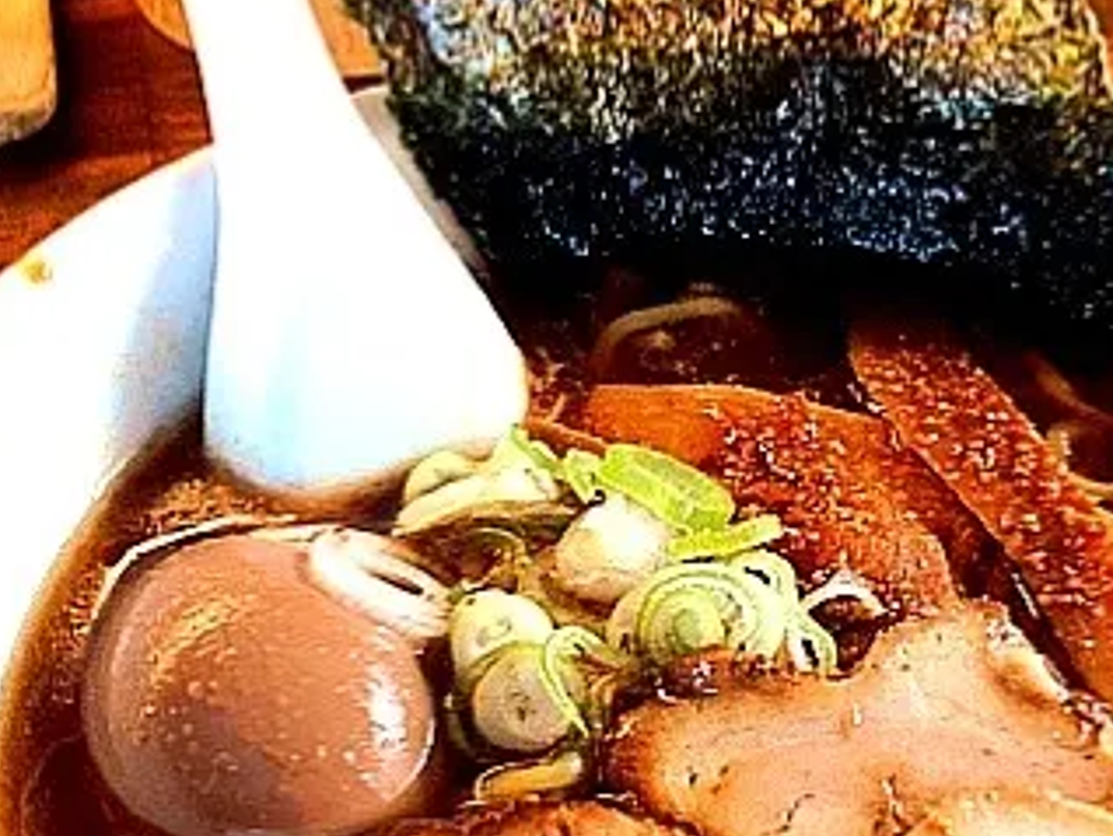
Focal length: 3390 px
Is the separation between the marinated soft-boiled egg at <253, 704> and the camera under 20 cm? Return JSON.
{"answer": false}
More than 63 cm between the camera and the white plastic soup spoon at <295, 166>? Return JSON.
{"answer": false}
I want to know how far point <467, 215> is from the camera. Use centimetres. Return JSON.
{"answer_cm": 51.5}
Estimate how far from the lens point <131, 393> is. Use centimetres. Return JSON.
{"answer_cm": 49.3}
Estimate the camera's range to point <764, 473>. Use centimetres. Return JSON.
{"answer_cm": 49.5}
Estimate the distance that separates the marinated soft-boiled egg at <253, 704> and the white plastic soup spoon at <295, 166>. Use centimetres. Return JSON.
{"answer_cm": 8.2}
